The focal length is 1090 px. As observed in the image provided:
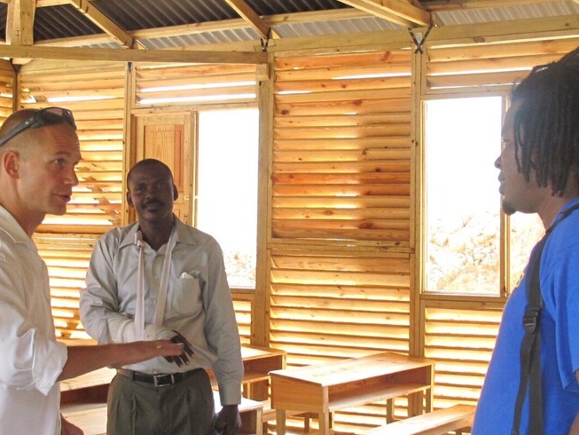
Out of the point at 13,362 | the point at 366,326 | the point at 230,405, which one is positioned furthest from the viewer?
the point at 366,326

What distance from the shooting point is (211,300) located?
460 cm

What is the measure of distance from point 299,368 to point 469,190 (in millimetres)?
10178

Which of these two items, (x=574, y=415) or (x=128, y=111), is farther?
(x=128, y=111)

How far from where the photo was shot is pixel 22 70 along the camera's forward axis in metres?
11.1

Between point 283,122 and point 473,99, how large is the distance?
1695mm

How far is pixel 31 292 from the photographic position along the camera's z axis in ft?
8.88

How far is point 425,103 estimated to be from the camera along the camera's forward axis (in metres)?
9.12

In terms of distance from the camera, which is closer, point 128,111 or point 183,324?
point 183,324

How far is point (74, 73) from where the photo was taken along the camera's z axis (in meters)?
10.8

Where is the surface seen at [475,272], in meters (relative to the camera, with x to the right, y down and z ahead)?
(3.00, 0.90, 17.84)

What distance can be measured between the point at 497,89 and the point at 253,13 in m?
2.29

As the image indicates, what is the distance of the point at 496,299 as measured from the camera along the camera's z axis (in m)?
8.81

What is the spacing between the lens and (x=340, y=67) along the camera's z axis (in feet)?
31.2

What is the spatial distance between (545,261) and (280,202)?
25.6ft

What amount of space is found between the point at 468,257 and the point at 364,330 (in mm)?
8858

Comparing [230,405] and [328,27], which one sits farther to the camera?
[328,27]

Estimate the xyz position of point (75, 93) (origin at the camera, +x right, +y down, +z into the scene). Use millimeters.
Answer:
(-2139, -1236, 10890)

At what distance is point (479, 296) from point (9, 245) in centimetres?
664

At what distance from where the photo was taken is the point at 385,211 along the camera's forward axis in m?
9.21

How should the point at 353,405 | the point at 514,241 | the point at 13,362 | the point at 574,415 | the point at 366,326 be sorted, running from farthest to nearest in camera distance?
1. the point at 514,241
2. the point at 366,326
3. the point at 353,405
4. the point at 13,362
5. the point at 574,415

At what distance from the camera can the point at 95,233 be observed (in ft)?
35.3

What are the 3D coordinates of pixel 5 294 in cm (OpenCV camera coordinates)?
(-68, 18, 258)
